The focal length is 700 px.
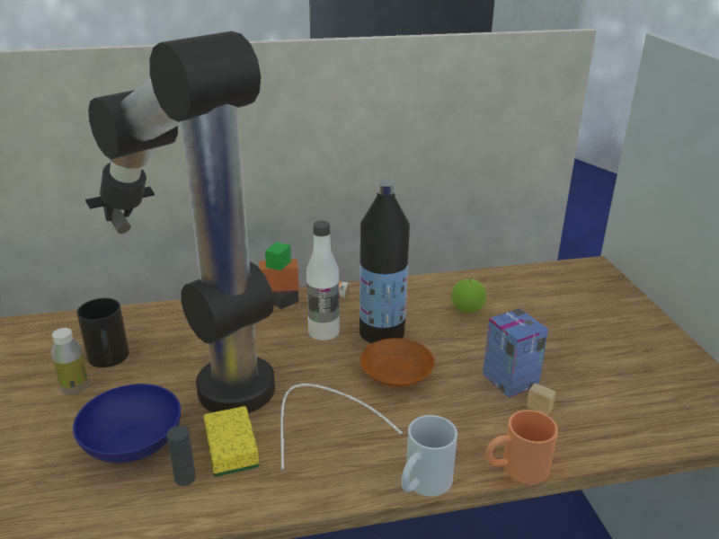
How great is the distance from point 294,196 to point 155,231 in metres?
0.331

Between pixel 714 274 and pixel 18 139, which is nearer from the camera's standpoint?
pixel 714 274

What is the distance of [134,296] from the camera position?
1690mm

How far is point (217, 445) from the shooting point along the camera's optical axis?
103.4cm

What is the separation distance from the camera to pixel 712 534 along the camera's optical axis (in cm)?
134.1

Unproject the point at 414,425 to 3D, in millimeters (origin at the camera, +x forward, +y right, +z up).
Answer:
(1005, 80, -225)

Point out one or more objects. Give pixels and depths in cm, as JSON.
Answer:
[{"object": "cylinder", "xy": [181, 455], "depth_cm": 98.2}, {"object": "block", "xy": [282, 277], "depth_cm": 141.0}, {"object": "box", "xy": [514, 351], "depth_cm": 114.0}, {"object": "mug", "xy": [430, 461], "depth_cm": 96.5}]

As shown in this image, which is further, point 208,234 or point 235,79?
point 208,234

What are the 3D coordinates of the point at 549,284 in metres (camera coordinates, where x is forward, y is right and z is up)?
(1.515, 0.413, -0.032)

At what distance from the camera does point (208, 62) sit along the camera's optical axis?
875 millimetres

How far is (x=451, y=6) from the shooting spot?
2724 mm

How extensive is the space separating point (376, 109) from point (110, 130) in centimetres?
66.1

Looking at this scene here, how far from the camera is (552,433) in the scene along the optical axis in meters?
1.023

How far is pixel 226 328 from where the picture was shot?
1.059 metres

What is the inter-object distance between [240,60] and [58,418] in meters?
0.655

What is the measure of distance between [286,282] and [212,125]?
1.781 feet

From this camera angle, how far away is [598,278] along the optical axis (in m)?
1.540

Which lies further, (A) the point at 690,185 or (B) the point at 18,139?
(B) the point at 18,139
